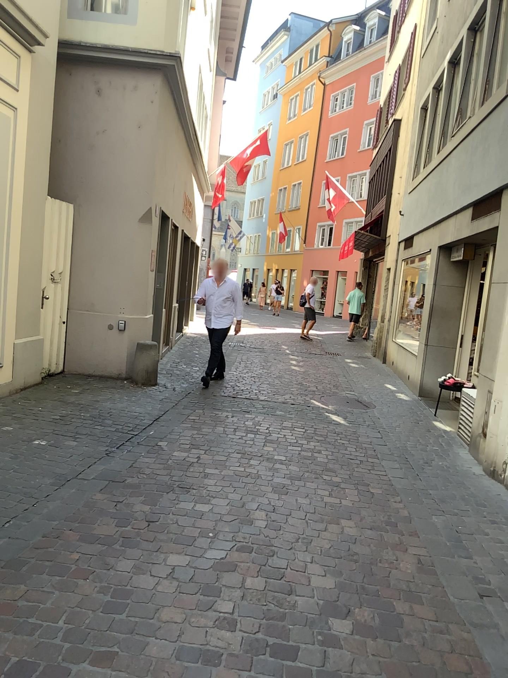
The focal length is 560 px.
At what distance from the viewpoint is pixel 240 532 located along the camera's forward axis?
318 centimetres

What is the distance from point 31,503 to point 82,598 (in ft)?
3.72

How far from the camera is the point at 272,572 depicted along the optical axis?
2771 millimetres

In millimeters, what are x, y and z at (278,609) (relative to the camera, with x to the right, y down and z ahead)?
(99, 1184, 2457)

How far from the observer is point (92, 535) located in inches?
118

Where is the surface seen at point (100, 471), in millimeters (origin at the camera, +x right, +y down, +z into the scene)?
(-1088, 945, 3971)

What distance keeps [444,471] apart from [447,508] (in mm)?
890

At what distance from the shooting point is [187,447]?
4.70 m

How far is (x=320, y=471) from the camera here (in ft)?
14.6

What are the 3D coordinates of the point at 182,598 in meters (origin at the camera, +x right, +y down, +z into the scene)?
(-0.32, 1.14, 2.46)

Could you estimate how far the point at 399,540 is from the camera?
3.35 meters

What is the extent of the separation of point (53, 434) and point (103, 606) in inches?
101

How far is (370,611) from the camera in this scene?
99.5 inches

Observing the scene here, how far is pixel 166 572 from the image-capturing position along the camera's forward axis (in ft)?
8.77

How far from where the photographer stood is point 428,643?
92.7 inches
